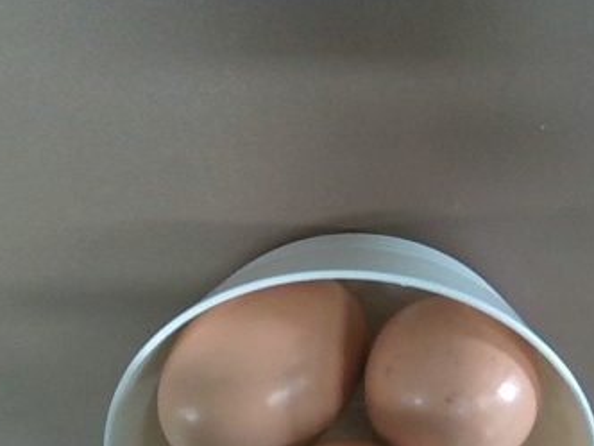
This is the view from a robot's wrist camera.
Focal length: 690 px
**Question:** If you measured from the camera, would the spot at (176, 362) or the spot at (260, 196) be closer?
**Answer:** the spot at (176, 362)

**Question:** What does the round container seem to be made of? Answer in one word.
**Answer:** Plastic

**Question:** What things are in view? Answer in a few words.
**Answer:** Brown eggs, a pale round container, a grey-brown surface

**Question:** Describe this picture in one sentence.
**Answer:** Brown eggs sit in a pale round container on a plain grey-brown surface.

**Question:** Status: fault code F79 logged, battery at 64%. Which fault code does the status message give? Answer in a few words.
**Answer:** Fault code F79

